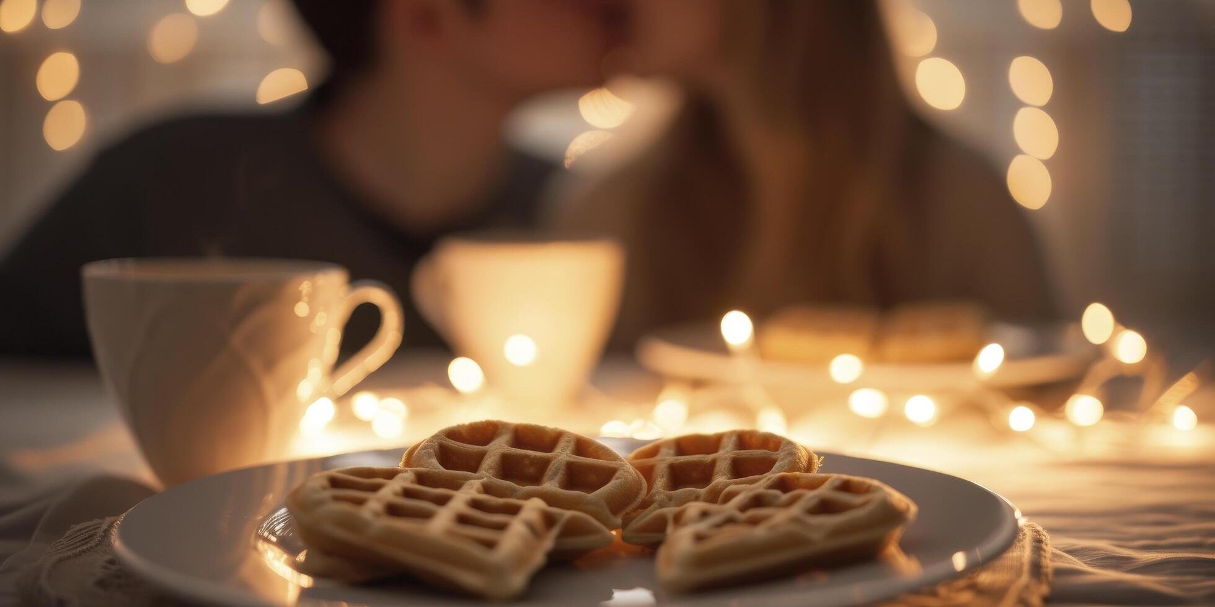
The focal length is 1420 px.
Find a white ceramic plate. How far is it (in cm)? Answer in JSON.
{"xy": [1016, 370], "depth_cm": 62.0}
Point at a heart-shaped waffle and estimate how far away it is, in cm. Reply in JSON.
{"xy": [435, 528], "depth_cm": 35.5}
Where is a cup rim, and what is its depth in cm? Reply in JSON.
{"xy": [199, 261], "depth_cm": 57.6}
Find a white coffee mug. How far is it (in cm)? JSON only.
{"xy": [225, 352], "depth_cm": 49.5}
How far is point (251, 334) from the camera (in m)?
0.499
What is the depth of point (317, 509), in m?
0.365
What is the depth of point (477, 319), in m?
0.666
